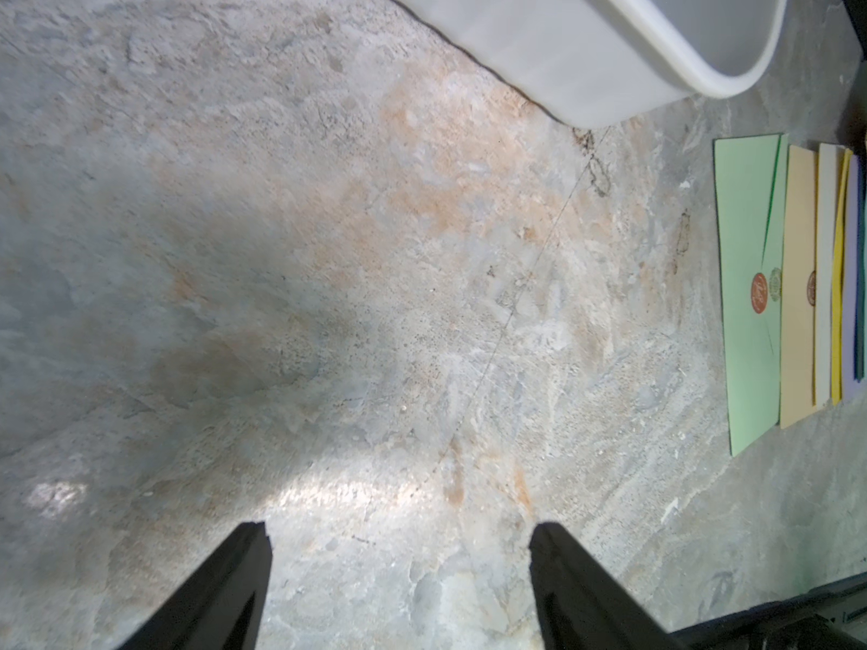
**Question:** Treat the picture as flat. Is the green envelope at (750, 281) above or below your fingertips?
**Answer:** Above.

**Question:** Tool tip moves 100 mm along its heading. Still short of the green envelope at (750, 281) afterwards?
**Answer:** Yes.

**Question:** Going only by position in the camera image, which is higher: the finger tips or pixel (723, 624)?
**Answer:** The finger tips.

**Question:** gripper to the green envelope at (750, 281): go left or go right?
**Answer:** right

